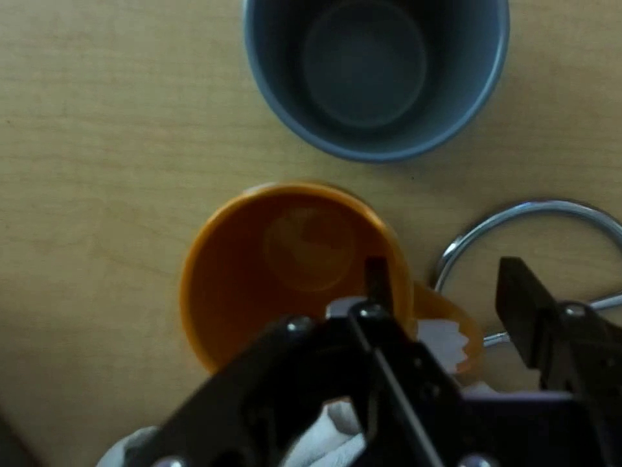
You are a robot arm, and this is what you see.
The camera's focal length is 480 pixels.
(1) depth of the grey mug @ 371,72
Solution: 24.0 cm.
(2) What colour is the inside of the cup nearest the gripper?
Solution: Orange.
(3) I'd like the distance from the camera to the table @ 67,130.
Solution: 25.9 cm.
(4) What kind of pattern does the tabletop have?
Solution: The tabletop has a light wood-grain pattern.
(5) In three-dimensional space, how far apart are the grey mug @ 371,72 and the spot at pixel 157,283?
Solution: 16.3 cm.
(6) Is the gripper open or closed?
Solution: It is open.
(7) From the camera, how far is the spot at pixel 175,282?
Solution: 27.4 cm.
